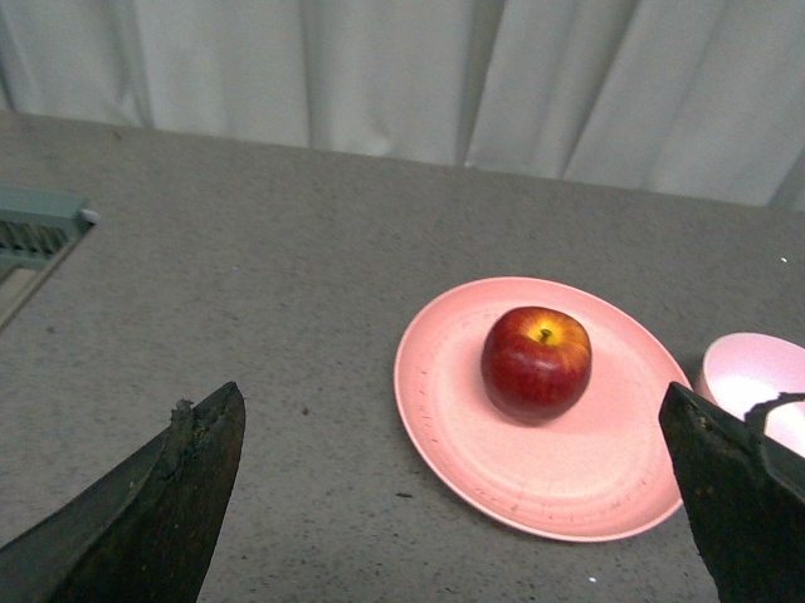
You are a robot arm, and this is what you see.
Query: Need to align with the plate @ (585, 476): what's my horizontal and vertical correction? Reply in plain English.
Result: 11.9 centimetres to the right and 20.9 centimetres down, then it's aligned.
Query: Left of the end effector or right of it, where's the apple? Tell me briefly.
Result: Going by the photo, right.
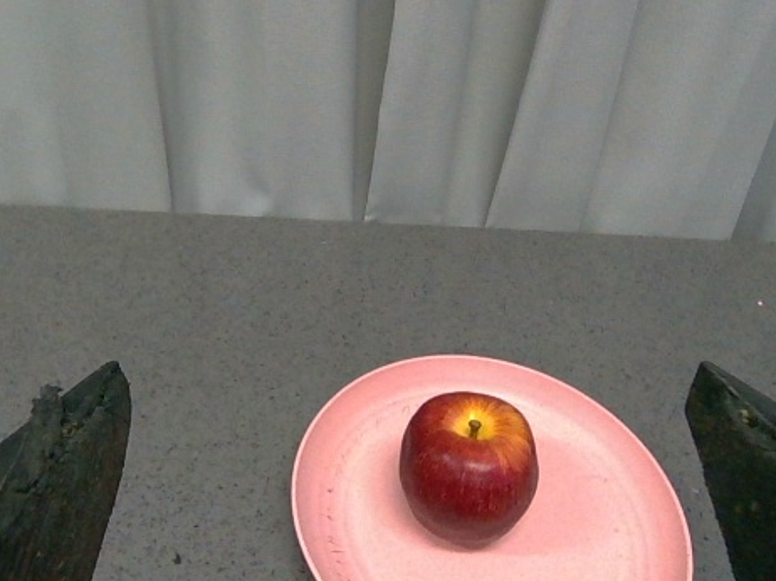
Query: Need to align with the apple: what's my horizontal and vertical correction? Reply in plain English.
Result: 5.8 centimetres to the right and 19.8 centimetres down, then it's aligned.
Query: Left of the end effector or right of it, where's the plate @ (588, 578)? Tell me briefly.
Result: Going by the photo, right.
